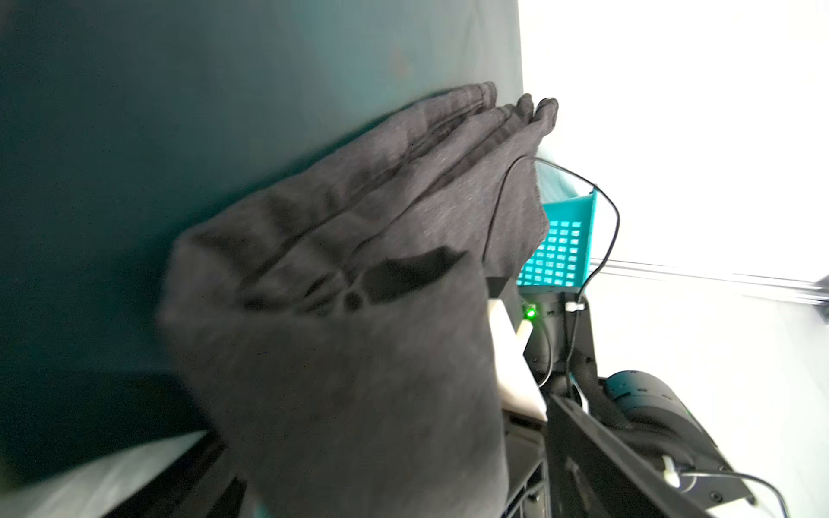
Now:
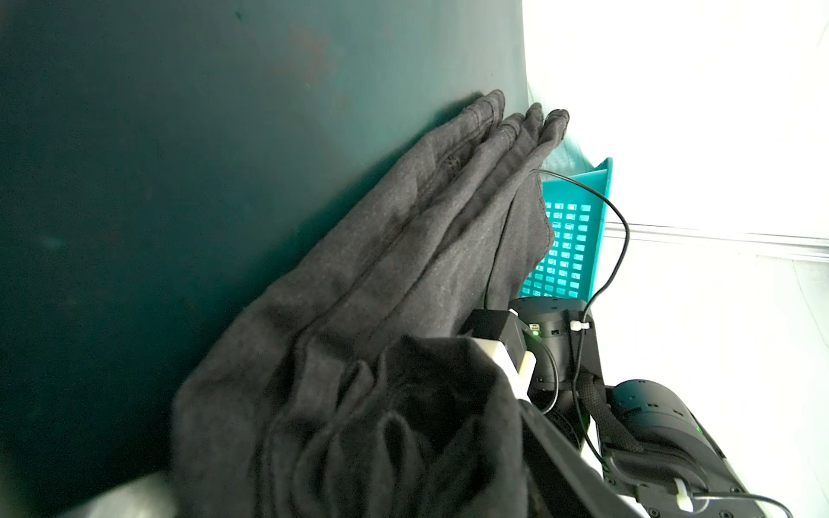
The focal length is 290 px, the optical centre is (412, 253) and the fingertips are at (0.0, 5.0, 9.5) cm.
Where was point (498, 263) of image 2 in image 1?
[491, 239]
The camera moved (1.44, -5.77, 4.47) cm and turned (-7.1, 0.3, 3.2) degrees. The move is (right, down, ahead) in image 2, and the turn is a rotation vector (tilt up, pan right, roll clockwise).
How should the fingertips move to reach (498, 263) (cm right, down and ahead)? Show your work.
Same point in image 1: (491, 239)
Lens distortion: small
Corrected for the turn = (491, 239) rotated by (7.1, -0.3, -3.2) degrees = (489, 198)
Parallax in y = 198 - 263 = -65 px
Pixels from centre = 198 - 253 = -55 px
Depth = (focal length × move down - pixels from centre × move ahead) / parallax = (290 × (-5.77) - (-55) × 4.47) / (-65) = (-1673.3 - (-245.85)) / (-65) = -1427.45 / (-65) = 22.0 cm
Right of the camera = (x - centre x) × depth / focal length = (498 - 412) × 22.0 / 290 = 6.5 cm
Down from the camera = (y - centre y) × depth / focal length = (263 - 253) × 22.0 / 290 = 0.8 cm
Offset = (right, down, depth) - fingertips = (6.5, 0.8, 22.0) - (0.0, 5.0, 9.5) = (6.5, -4.2, 12.5) cm
Is that point where the fingertips would close? no
